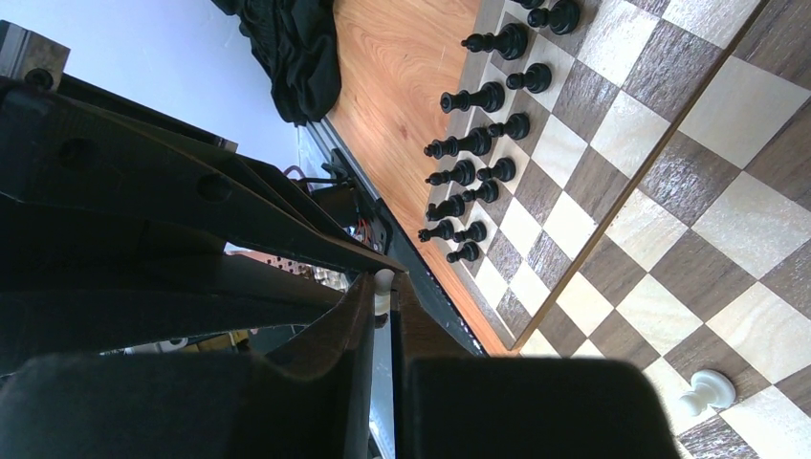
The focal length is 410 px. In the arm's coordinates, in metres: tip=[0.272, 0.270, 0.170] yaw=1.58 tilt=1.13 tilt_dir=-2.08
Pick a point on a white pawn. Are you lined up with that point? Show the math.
White pawn: pixel (713, 389)
Where the gripper would land if it went straight down: (385, 281)
Error right in the image ≈ 0.062 m
Error up in the image ≈ -0.056 m
Image right, in the arm's axes = (cos(yaw), sin(yaw)) = (cos(1.58), sin(1.58)) = (-0.009, 1.000)
Image up, in the arm's axes = (-sin(yaw), cos(yaw)) = (-1.000, -0.009)
Move = error right · image right + error up · image up = 0.062 · (-0.009, 1.000) + (-0.056) · (-1.000, -0.009) = (0.055, 0.063) m
New position = tip + move = (0.272, 0.270) + (0.055, 0.063) = (0.327, 0.333) m
Distance to move = √(0.055² + 0.063²) = 0.084 m
Lined up (within 0.02 m)? 0.084 ≥ 0.02, so no
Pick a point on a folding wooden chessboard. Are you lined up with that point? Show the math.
Folding wooden chessboard: pixel (640, 268)
Where the gripper would land if it went straight down: (385, 281)
Error right in the image ≈ 0.018 m
Error up in the image ≈ -0.019 m (measured in the arm's xy plane; from this camera angle, the point appears above the landing spot)
Image right, in the arm's axes = (cos(yaw), sin(yaw)) = (cos(1.58), sin(1.58)) = (-0.009, 1.000)
Image up, in the arm's axes = (-sin(yaw), cos(yaw)) = (-1.000, -0.009)
Move = error right · image right + error up · image up = 0.018 · (-0.009, 1.000) + (-0.019) · (-1.000, -0.009) = (0.019, 0.018) m
New position = tip + move = (0.272, 0.270) + (0.019, 0.018) = (0.291, 0.288) m
Distance to move = √(0.019² + 0.018²) = 0.026 m
Lined up (within 0.02 m)? 0.026 ≥ 0.02, so no
